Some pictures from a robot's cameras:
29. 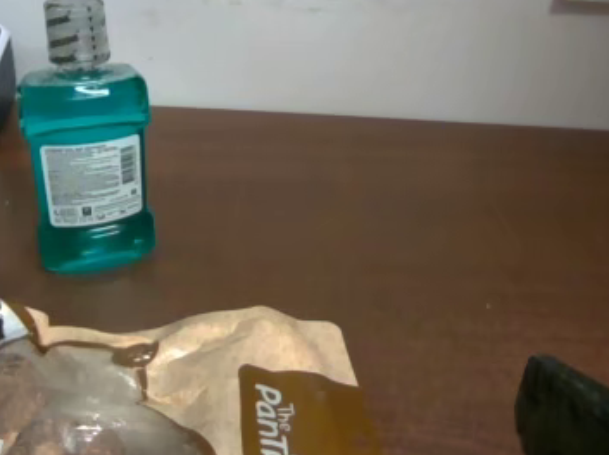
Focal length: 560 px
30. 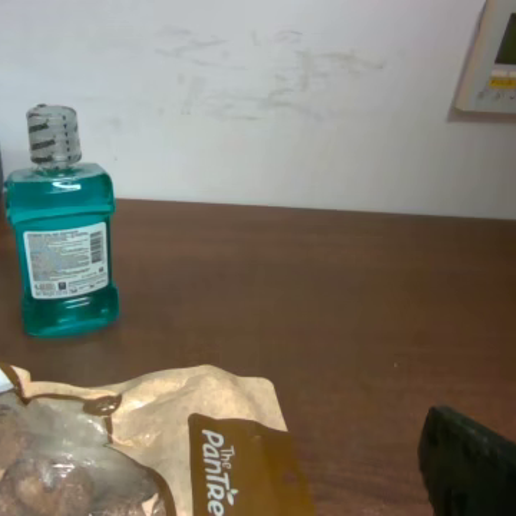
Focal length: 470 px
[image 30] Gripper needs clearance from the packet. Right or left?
Right.
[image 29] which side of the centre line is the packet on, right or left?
Left.
